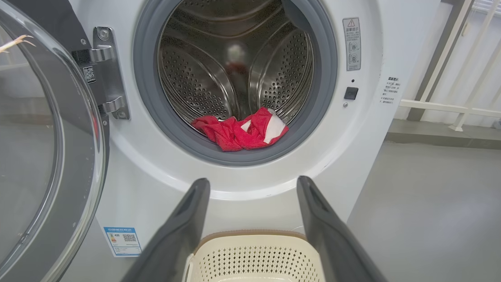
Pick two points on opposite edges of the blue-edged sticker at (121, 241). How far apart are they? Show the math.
True size ≈ 7.3 cm
Edge pixels: (108, 241), (138, 241)
Size in the image = 138 - 108 = 30 px
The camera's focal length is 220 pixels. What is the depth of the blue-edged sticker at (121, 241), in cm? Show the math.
Distance = focal length * true size / size in the image = 220 * 7.3 / 30 = 53.5 cm
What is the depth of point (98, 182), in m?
0.237
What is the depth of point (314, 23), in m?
0.339
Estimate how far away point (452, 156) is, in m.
1.338
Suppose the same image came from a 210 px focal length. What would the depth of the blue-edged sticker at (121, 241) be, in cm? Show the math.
Distance = focal length * true size / size in the image = 210 * 7.3 / 30 = 51.1 cm
